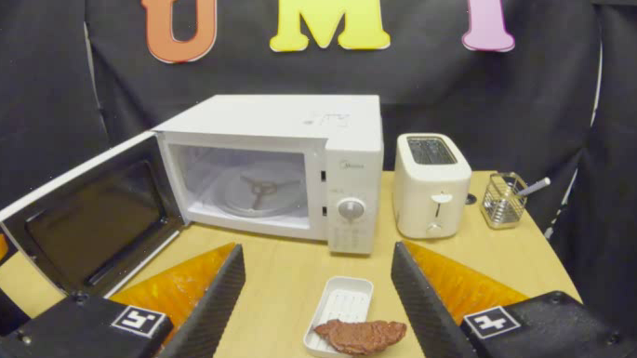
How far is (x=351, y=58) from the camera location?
0.798 meters

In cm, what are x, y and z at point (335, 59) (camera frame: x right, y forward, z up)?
(5.2, 80.9, 39.8)

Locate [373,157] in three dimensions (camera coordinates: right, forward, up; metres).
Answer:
(0.076, 0.405, 0.032)

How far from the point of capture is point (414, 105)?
2.724 feet

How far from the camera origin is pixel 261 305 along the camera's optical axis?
1.401 feet

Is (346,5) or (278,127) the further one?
(346,5)

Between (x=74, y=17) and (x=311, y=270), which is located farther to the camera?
(x=74, y=17)

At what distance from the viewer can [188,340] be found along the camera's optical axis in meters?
0.076

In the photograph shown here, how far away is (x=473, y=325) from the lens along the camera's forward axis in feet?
0.242

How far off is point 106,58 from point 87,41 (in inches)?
5.08

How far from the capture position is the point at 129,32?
0.728 m

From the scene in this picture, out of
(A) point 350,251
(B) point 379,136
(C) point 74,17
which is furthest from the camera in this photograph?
(C) point 74,17

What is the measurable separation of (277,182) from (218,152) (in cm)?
18.2

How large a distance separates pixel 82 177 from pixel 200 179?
30.3 centimetres

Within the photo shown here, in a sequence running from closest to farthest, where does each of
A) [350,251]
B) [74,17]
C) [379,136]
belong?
[379,136] < [350,251] < [74,17]

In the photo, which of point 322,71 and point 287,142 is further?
point 322,71

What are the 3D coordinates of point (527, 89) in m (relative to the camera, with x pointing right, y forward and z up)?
(0.660, 0.722, 0.282)

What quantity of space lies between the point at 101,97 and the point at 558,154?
1608mm

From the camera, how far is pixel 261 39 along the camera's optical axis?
31.79 inches

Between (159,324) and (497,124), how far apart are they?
0.978 meters

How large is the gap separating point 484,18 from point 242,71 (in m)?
0.784

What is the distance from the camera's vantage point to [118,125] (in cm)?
84.2

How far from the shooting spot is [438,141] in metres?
0.606
